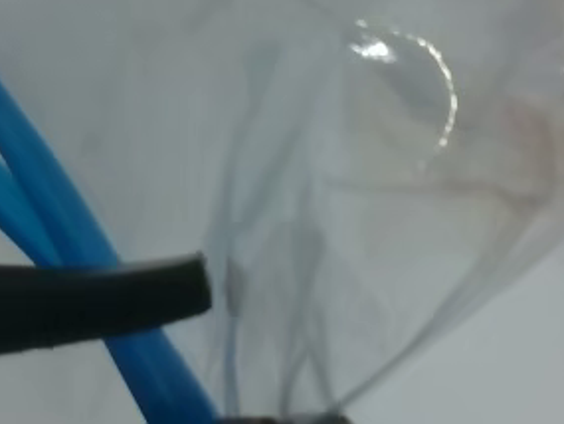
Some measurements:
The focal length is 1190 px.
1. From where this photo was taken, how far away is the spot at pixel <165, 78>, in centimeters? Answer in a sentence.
The spot at pixel <165, 78> has a depth from the camera of 36.1 centimeters.
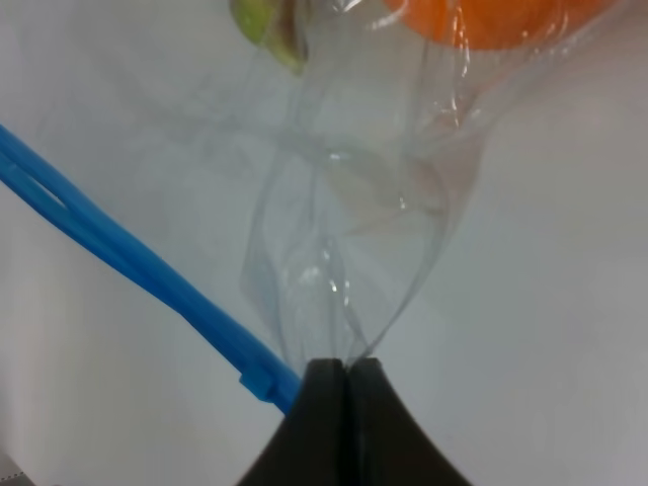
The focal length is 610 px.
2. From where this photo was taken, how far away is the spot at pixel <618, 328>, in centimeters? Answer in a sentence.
The spot at pixel <618, 328> has a depth from the camera of 19.9 centimeters.
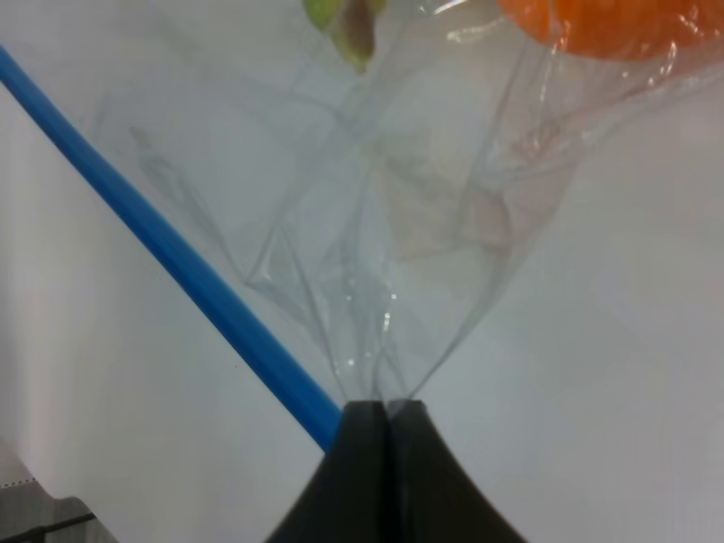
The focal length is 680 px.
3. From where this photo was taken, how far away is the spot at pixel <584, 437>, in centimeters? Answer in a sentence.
The spot at pixel <584, 437> has a depth from the camera of 22.9 centimeters.
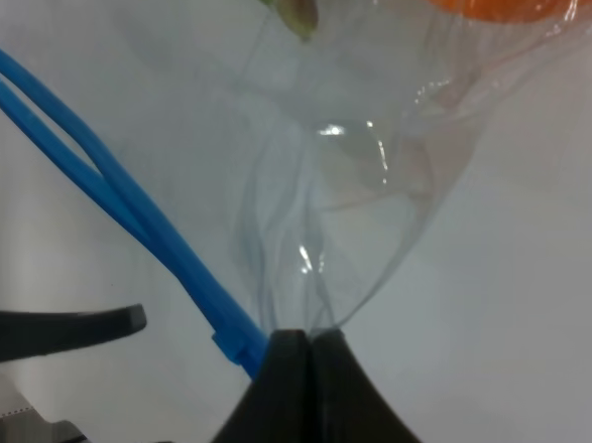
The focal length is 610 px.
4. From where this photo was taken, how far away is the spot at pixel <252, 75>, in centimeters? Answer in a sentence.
The spot at pixel <252, 75> has a depth from the camera of 31.6 centimeters.
